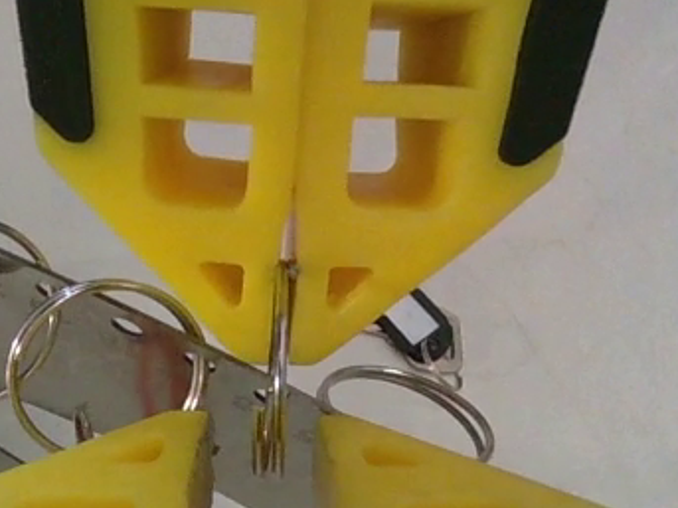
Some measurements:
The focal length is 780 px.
true distance the spot at pixel column 80, row 244 to the black tag at column 422, row 331	111 millimeters
relative depth the black tag at column 422, row 331 wrt the spot at pixel column 390, row 289	170 millimeters
the spot at pixel column 80, row 244 depth value	228 millimeters
the spot at pixel column 423, row 479 camera range	78 millimeters
depth of the spot at pixel column 611, row 44	406 millimeters
the spot at pixel column 74, row 68 camera range	69 millimeters
